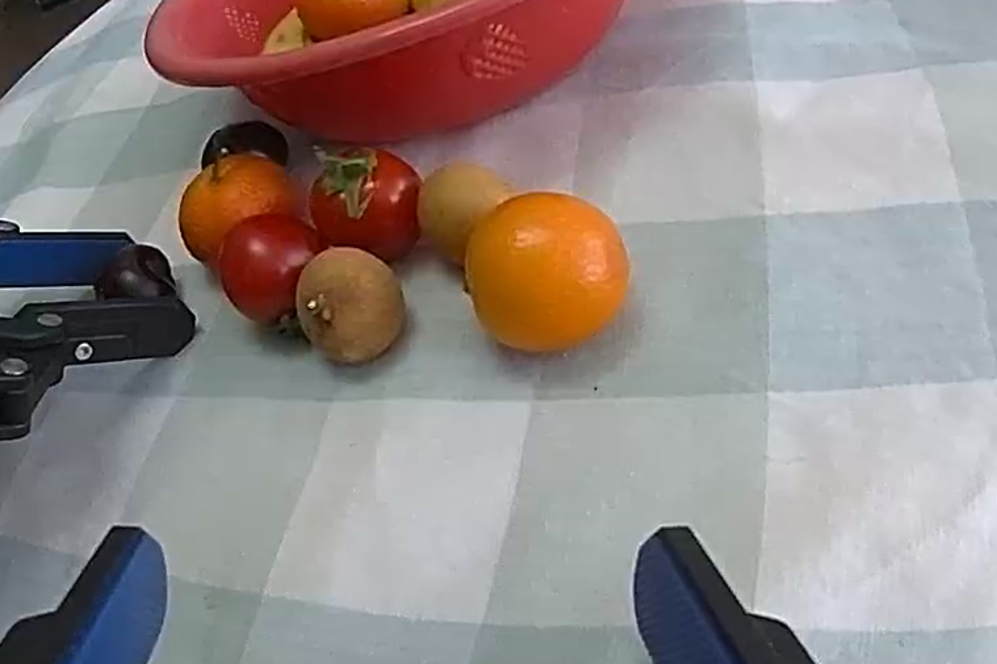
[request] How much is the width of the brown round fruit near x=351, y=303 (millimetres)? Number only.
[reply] 27
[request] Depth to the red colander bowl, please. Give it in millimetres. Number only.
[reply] 211
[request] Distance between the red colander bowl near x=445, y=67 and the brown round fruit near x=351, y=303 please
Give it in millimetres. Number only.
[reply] 72
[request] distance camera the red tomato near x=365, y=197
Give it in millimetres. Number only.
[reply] 205
